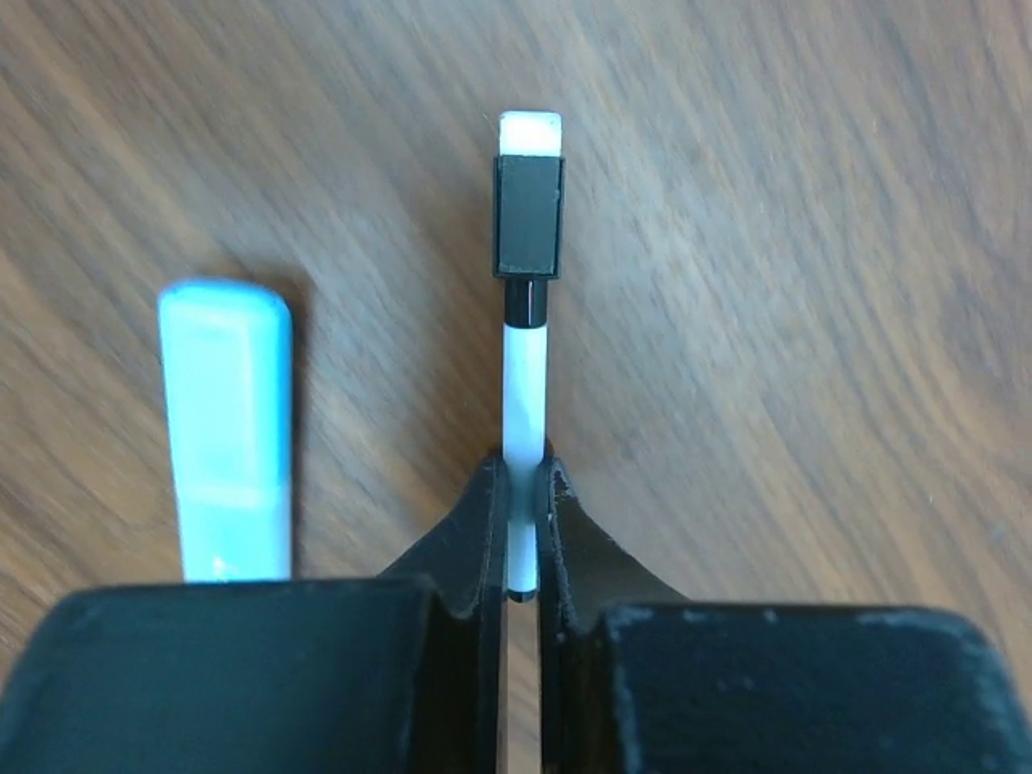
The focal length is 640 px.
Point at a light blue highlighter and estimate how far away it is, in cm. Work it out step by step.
Pixel: (231, 436)
Endpoints: (167, 433), (293, 427)
Span in pixels = sqrt((293 - 167)**2 + (433 - 427)**2) = 126 px
Physical span ~ 2.4 cm
Depth = focal length * physical span / span in pixels = 640 * 2.4 / 126 = 12.2 cm
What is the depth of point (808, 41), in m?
0.12
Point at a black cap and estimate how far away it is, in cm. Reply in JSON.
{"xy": [528, 218], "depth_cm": 11.4}
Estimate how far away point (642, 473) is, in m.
0.15
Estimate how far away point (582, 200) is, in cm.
12.9
